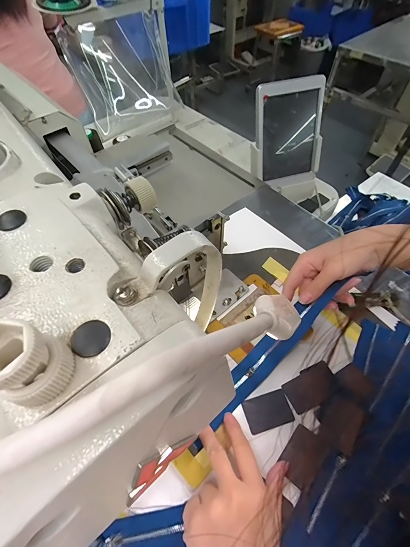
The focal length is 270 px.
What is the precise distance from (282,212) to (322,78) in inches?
11.65

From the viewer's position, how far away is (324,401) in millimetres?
314

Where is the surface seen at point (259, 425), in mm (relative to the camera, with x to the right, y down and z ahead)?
(60, 167, 303)

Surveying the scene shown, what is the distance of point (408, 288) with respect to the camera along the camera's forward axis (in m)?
0.401

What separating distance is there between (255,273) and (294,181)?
358 millimetres

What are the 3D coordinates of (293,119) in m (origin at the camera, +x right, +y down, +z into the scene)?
(0.190, -0.329, 0.589)

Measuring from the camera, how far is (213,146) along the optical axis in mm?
894

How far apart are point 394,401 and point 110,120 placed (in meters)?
0.852

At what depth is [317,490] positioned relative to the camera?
0.875 ft

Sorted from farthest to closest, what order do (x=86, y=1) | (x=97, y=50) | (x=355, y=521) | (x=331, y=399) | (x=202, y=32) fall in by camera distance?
(x=202, y=32) → (x=97, y=50) → (x=86, y=1) → (x=331, y=399) → (x=355, y=521)

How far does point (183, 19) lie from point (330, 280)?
1.417 meters

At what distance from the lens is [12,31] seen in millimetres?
892

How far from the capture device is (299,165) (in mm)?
645

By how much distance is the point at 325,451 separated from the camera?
284mm

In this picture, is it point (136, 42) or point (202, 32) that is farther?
point (202, 32)

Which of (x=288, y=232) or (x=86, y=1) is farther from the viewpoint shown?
(x=86, y=1)

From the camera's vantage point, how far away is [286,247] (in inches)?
17.89

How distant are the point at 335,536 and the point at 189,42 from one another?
166.0cm

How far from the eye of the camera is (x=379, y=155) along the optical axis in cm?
197.2

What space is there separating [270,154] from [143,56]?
461 mm

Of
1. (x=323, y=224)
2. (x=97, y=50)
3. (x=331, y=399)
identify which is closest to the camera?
(x=331, y=399)

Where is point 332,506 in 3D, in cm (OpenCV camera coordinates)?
(12.1, 22.3, 26.2)
